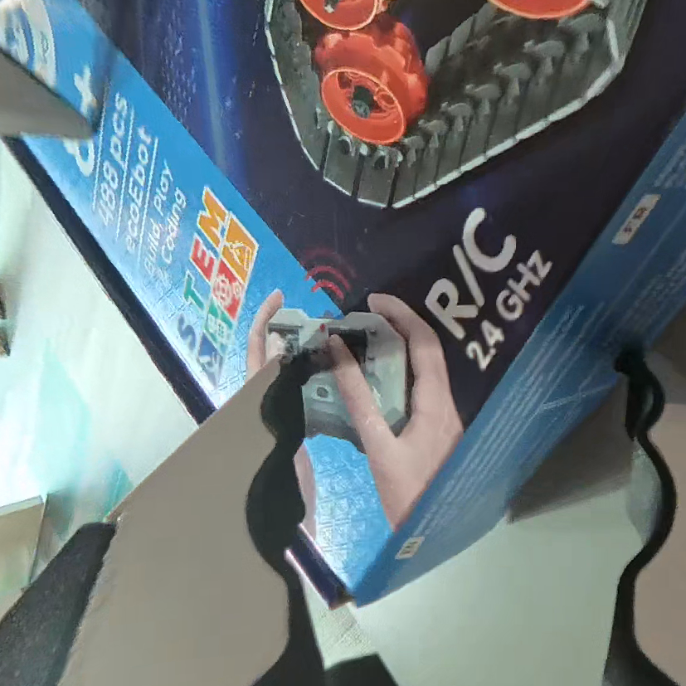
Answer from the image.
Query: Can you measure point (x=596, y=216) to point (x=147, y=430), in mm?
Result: 2196 millimetres.
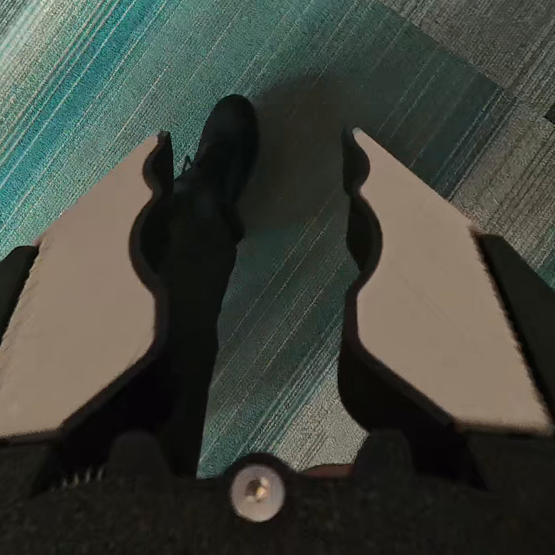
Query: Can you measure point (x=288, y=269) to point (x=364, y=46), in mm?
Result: 447 millimetres.
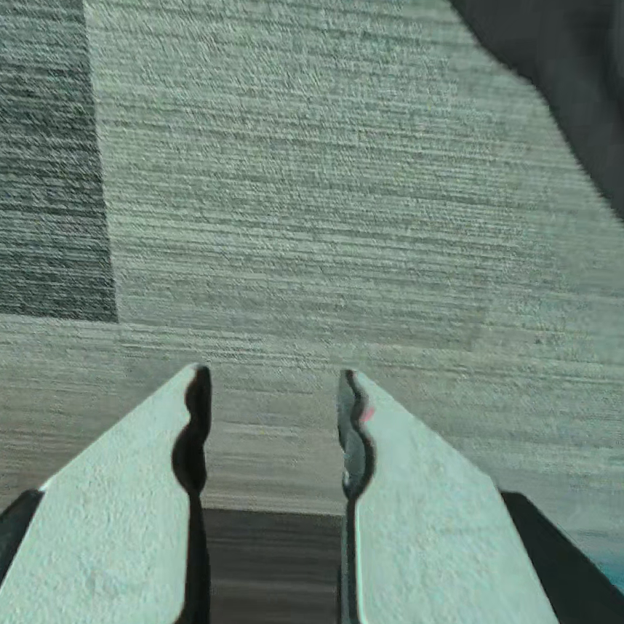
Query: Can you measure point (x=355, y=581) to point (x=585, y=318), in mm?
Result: 981 millimetres.
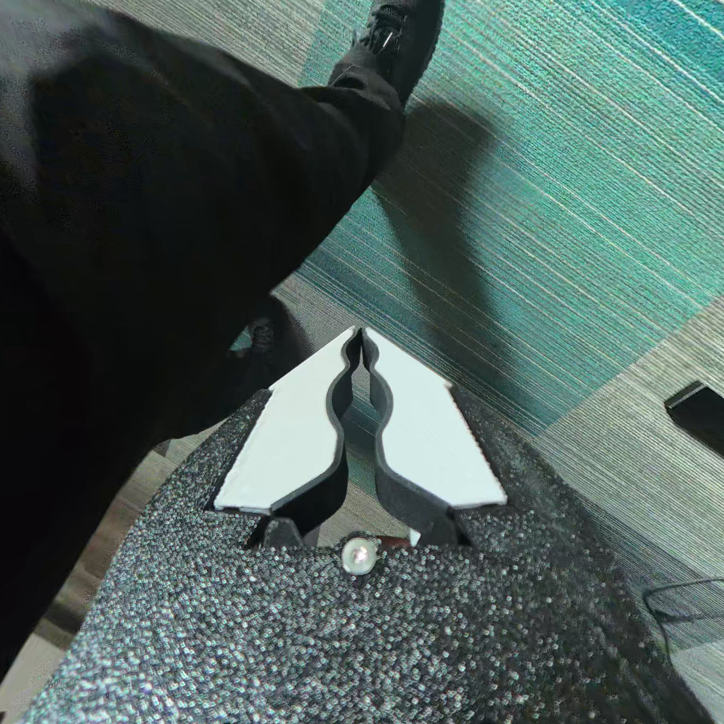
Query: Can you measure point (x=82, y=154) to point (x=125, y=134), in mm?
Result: 20 millimetres.
